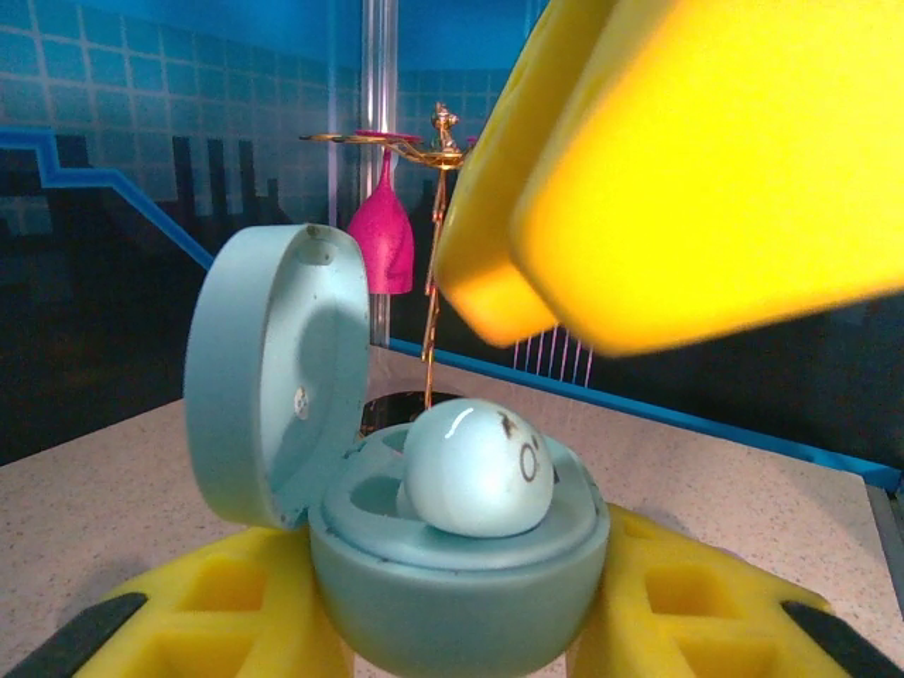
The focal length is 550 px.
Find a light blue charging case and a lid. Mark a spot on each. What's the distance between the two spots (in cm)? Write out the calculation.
Light blue charging case: pixel (431, 603), depth ~ 5.8 cm
Lid: pixel (243, 399), depth ~ 5.6 cm
Gap across the image ~ 2.9 cm
Depth gap = 5.8 - 5.6 = 0.2 cm
Total distance = sqrt(gap across the image**2 + depth gap**2) = sqrt(2.9**2 + 0.2**2) = 2.9 cm
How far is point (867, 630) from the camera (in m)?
0.376
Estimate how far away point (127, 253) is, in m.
0.566
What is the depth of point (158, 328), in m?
0.613
